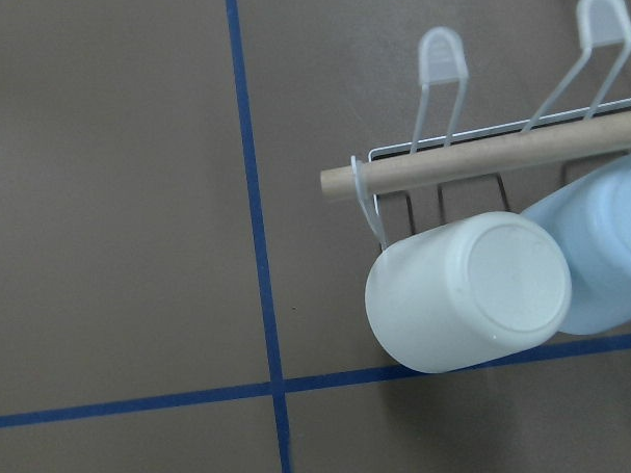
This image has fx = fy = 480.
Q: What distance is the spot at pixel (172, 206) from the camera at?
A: 40.2 centimetres
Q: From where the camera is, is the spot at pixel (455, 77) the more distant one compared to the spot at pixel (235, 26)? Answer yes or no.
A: no
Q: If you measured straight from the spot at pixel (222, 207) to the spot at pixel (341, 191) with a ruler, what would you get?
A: 21.9 centimetres
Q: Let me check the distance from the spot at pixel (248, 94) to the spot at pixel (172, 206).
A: 11.3 centimetres
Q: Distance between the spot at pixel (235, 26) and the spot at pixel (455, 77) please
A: 26.5 centimetres
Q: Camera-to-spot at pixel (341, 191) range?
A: 19.1 centimetres
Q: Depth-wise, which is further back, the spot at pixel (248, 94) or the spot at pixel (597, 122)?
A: the spot at pixel (248, 94)
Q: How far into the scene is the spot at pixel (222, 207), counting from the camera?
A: 39.2 centimetres
